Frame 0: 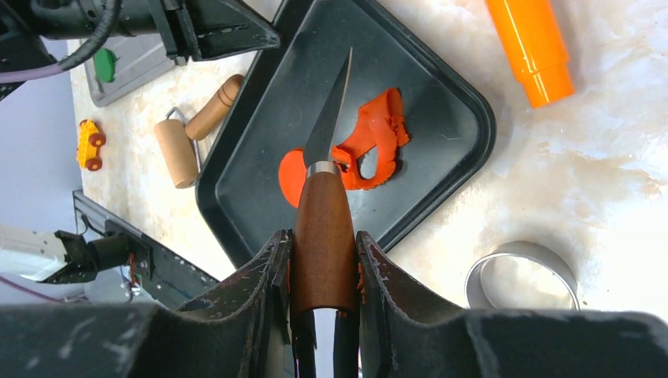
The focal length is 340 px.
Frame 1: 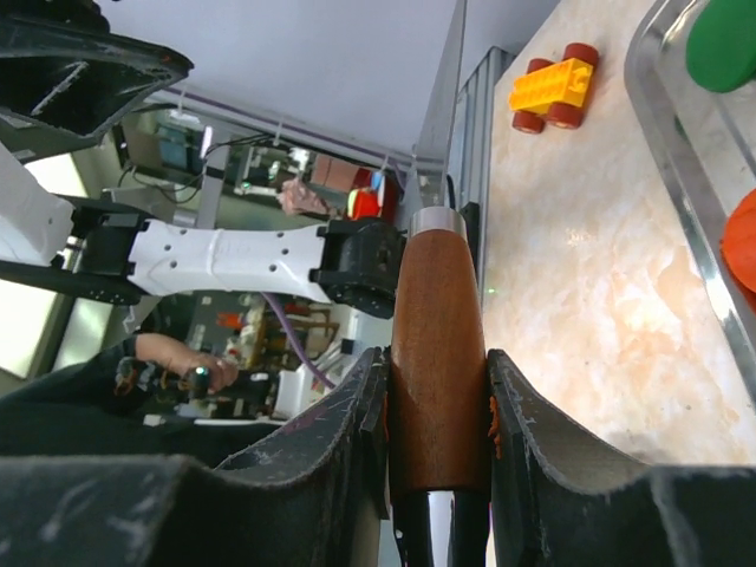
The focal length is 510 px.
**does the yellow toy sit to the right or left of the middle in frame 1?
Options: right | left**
right

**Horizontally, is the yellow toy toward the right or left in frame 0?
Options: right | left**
left

